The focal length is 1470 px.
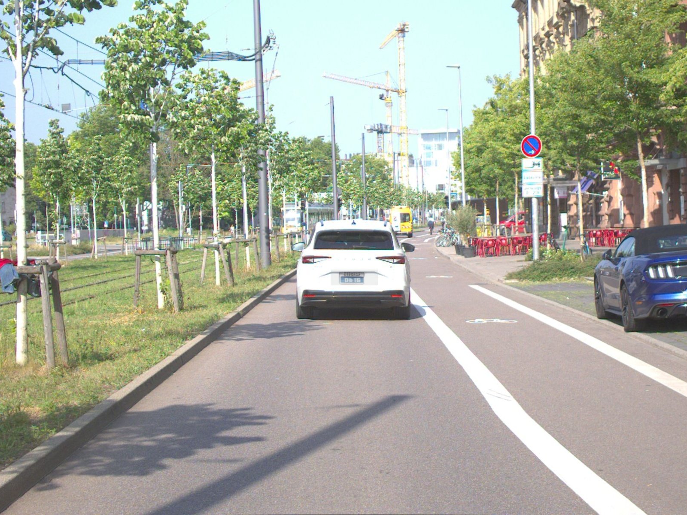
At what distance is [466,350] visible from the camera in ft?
54.9

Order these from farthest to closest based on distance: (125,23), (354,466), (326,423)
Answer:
(125,23) → (326,423) → (354,466)

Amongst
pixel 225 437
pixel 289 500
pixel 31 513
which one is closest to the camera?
pixel 31 513

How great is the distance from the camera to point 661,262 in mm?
18853

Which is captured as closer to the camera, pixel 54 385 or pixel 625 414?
pixel 625 414

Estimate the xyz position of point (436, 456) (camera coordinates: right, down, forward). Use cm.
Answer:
(61, 130, 965)

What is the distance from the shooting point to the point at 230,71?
34.4m

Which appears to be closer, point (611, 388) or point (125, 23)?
point (611, 388)

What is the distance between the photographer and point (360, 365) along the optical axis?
49.7 feet

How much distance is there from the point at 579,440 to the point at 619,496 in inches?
80.8

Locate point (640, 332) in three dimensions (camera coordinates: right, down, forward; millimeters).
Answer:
(3823, 961, 18904)

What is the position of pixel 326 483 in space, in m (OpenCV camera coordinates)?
(-0.10, 1.32, 8.68)

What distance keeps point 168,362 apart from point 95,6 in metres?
3.62

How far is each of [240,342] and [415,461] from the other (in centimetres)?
861

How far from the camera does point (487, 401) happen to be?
40.5ft

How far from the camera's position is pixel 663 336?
18159 millimetres

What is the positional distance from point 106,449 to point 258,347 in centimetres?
733

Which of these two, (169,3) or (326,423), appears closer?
(326,423)

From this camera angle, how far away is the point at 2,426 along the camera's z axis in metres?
10.3

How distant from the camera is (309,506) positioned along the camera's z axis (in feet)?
26.4

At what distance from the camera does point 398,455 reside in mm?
9689

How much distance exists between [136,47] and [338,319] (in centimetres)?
559

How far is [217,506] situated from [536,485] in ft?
6.48
